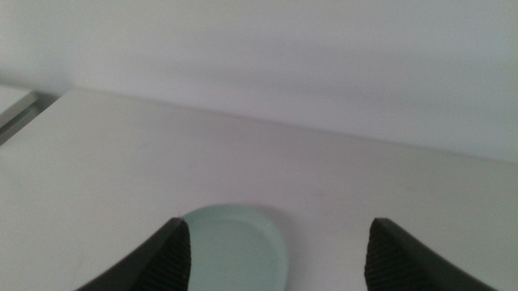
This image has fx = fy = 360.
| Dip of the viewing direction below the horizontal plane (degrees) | 42 |
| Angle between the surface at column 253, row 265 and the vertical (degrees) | 89 |
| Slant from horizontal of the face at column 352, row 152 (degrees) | 0 |
